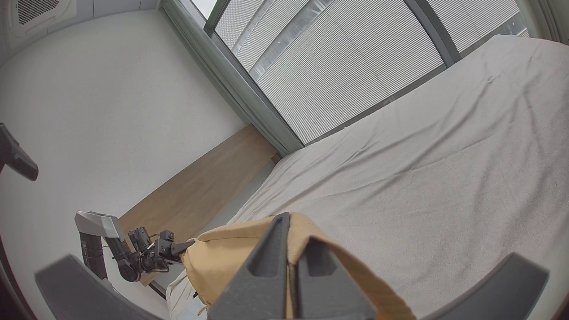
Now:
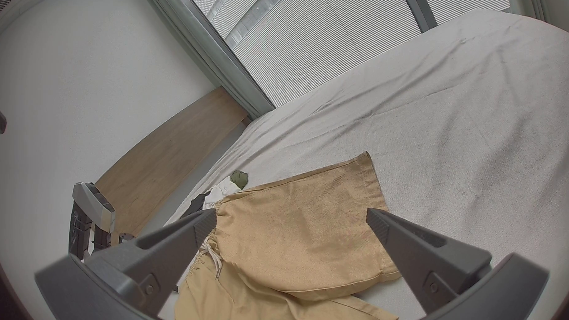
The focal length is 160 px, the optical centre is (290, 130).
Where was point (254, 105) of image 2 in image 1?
[282, 142]
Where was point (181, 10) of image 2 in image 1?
[211, 49]
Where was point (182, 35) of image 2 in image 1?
[213, 74]
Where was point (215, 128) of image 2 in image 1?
[246, 165]
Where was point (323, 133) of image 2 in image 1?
[363, 185]
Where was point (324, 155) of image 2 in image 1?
[368, 210]
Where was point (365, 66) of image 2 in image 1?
[396, 107]
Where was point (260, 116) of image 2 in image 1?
[290, 153]
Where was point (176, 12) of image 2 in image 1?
[207, 52]
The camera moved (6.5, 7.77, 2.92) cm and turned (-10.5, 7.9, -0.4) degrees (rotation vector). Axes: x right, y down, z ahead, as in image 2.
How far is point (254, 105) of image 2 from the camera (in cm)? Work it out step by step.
Match in image 1: (282, 142)
Lens distortion: small
With the camera's turn undone = (282, 142) rotated by (10.5, -7.9, 0.4) degrees = (259, 112)
Parallax in y = 112 − 105 = 7 px, too small to triangulate
Estimated depth ≈ 144.3 cm
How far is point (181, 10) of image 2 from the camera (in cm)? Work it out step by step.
Match in image 1: (211, 49)
Lens distortion: too large to triangulate
Estimated depth ≈ 104.3 cm
